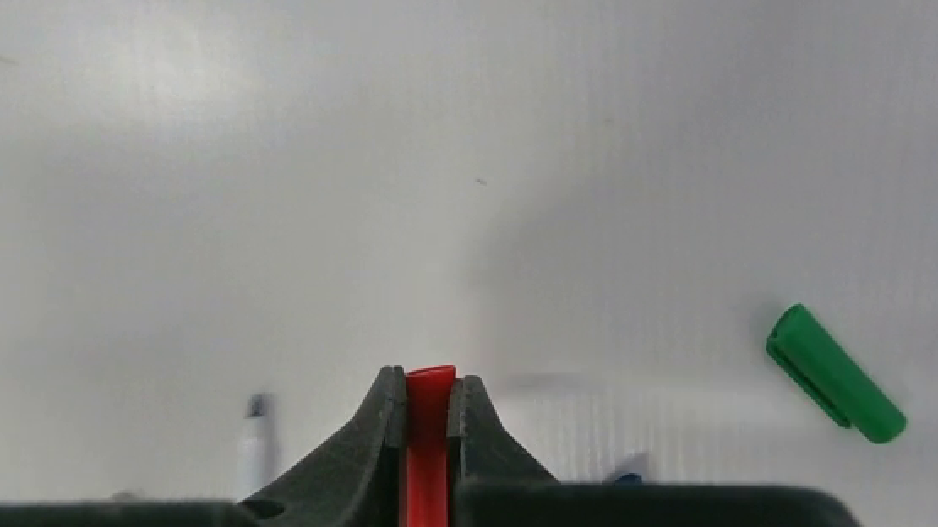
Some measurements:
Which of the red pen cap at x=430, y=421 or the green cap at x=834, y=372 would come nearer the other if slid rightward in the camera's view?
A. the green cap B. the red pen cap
B. the red pen cap
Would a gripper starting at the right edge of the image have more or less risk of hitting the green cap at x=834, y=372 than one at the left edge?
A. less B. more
B. more
